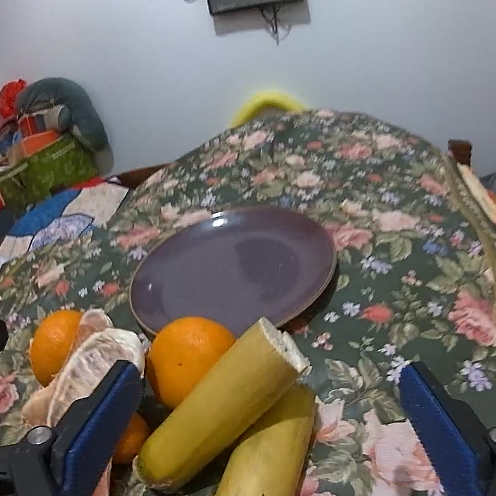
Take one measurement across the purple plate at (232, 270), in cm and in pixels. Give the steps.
Real span ≈ 19.5 cm
Edge pixels: (129, 298), (334, 248)
Span in the image = √((334 - 129)² + (298 - 248)²) = 211 px
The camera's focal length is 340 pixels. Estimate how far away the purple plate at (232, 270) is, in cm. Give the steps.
Distance = focal length · real span / span in the image = 340 · 19.5 / 211 = 31.4 cm
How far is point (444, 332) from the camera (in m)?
0.24
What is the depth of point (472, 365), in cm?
21.2
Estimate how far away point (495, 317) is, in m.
0.24
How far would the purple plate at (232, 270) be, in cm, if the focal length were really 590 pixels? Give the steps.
Distance = focal length · real span / span in the image = 590 · 19.5 / 211 = 54.5 cm
